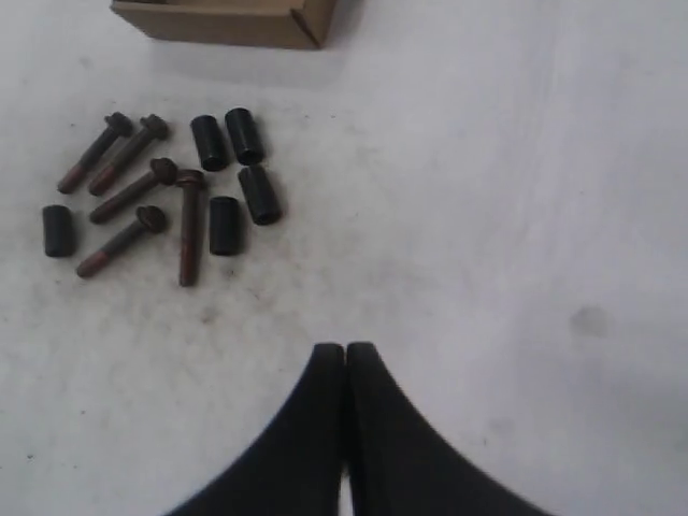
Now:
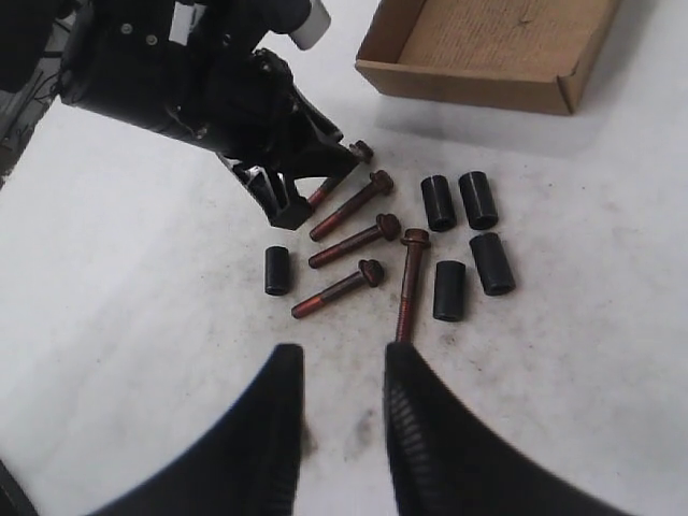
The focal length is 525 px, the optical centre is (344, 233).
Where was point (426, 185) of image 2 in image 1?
[195, 125]
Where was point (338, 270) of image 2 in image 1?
[120, 222]
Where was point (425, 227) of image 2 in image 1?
[198, 167]
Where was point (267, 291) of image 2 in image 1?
[48, 254]
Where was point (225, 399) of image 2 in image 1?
[18, 372]
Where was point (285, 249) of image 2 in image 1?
[65, 208]
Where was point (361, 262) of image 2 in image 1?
[139, 209]
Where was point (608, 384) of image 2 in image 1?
[358, 286]
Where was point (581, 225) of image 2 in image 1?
[332, 150]
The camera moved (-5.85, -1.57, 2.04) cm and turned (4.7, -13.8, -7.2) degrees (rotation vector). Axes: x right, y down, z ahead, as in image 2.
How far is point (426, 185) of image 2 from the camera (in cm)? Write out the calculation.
Match in image 1: (195, 125)
Lens distortion: small
Without the rotation = (195, 125) rotated by (-4.7, 13.8, 7.2) degrees = (337, 163)
Shift in x = 337 - 426 = -89 px
Pixels from centre = 337 - 344 = -7 px
Depth = (focal length * move right - pixels from centre * move ahead) / shift = (525 * (-5.85) - (-7) * 2.04) / (-89) = (-3071.25 - (-14.28)) / (-89) = -3056.97 / (-89) = 34.3 cm
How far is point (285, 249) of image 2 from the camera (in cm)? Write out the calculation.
Match in image 1: (65, 208)
Lens distortion: small
Without the rotation = (65, 208) rotated by (-4.7, 13.8, 7.2) degrees = (214, 227)
Shift in x = 214 - 285 = -71 px
Pixels from centre = 214 - 344 = -130 px
Depth = (focal length * move right - pixels from centre * move ahead) / shift = (525 * (-5.85) - (-130) * 2.04) / (-71) = (-3071.25 - (-265.2)) / (-71) = -2806.05 / (-71) = 39.5 cm
